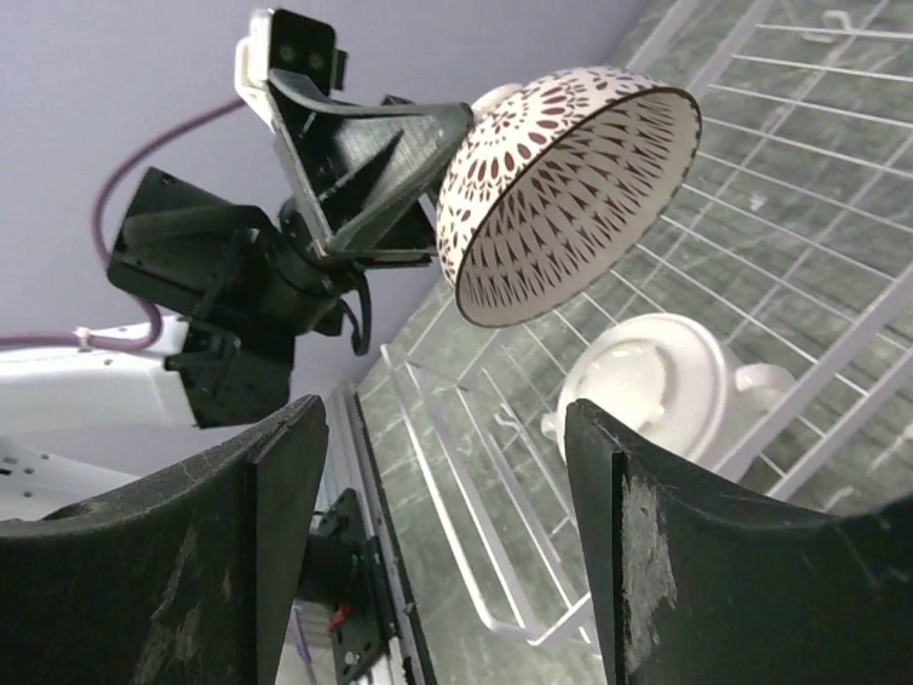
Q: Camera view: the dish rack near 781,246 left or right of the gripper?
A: right
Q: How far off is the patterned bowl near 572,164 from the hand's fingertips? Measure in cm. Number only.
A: 14.4
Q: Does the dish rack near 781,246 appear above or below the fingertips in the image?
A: above
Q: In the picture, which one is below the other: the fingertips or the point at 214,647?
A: the point at 214,647
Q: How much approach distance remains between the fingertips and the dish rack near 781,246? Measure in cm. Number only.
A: 20.8
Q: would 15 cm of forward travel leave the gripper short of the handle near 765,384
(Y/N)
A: N
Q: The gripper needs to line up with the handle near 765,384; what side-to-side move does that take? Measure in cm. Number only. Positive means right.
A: 14.3
